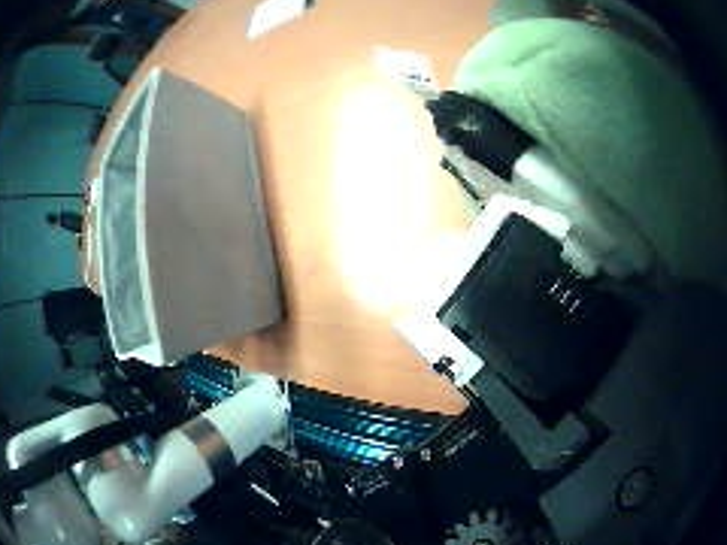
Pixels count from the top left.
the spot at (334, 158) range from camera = 24.8 centimeters
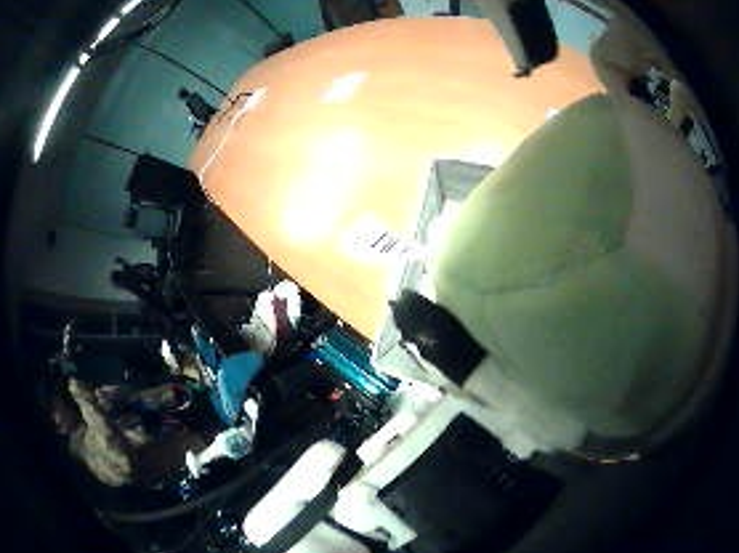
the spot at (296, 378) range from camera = 58.4 centimeters
